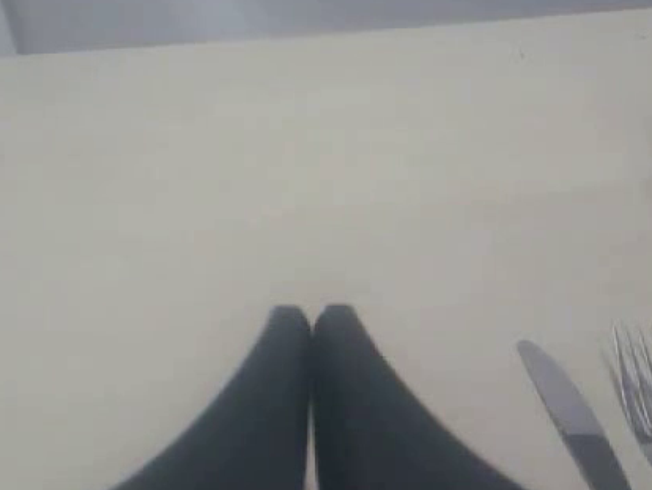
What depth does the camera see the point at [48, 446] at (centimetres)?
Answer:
It's roughly 35.9 cm from the lens.
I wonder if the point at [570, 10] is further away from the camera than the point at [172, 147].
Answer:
Yes
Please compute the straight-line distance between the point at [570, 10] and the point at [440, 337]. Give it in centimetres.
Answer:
Straight line: 47.3 cm.
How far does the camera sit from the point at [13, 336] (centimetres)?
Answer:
Roughly 41.3 cm from the viewpoint.
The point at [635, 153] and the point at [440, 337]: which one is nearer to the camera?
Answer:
the point at [440, 337]
